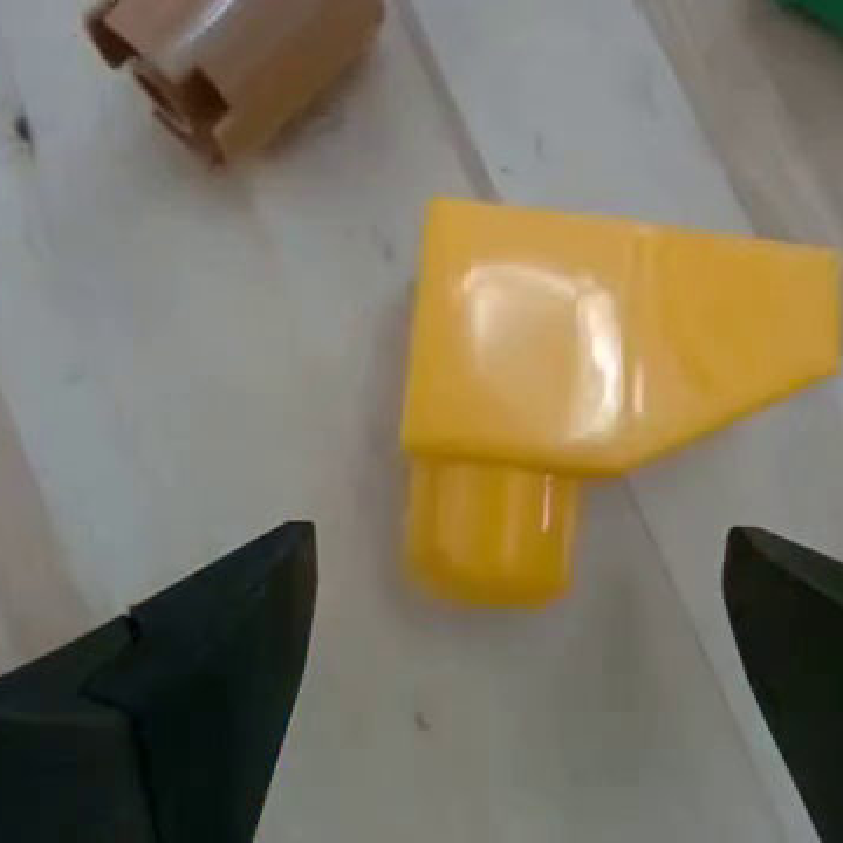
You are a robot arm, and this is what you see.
[request] If one person said the brown block at (237, 57) is left of the yellow wedge-shaped block at (617, 340) and another said the yellow wedge-shaped block at (617, 340) is left of the brown block at (237, 57), which claim would be right, the first claim or the second claim?
[reply] the first claim
[request] A horizontal scan of the image sees the brown block at (237, 57) before the yellow wedge-shaped block at (617, 340). At which edge, left or right, does the scan finish?
[reply] right
